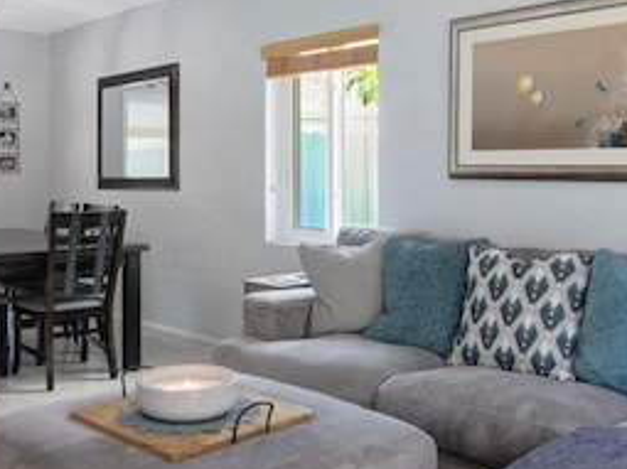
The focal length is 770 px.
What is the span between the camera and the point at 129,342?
14.9ft

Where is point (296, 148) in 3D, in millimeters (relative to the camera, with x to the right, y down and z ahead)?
(-113, -535, 4742)

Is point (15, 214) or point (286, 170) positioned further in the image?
point (15, 214)

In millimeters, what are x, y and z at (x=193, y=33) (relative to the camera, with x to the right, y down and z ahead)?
(-837, -1393, 5236)

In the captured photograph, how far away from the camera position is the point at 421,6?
3.81m

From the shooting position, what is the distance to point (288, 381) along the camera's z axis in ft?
9.94

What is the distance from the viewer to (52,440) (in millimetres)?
1932

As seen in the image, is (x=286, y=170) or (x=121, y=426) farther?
(x=286, y=170)

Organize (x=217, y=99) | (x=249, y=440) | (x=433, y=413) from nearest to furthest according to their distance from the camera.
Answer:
1. (x=249, y=440)
2. (x=433, y=413)
3. (x=217, y=99)

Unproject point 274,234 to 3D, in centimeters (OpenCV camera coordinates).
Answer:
(-25, -1, 479)

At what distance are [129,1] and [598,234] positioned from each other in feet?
12.6

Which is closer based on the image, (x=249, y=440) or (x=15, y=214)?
(x=249, y=440)

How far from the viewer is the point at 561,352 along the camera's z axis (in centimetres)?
277

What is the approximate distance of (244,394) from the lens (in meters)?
2.32

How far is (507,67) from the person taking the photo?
3475 millimetres

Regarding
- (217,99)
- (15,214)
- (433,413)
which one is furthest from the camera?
(15,214)

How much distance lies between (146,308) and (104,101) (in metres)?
1.72

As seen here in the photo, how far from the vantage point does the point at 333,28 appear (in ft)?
14.0

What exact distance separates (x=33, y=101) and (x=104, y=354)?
9.65ft

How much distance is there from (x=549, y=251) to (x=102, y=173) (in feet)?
13.5

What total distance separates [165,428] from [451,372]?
122 cm

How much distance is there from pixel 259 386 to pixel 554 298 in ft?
3.77

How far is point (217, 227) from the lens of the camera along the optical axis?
5.14 meters
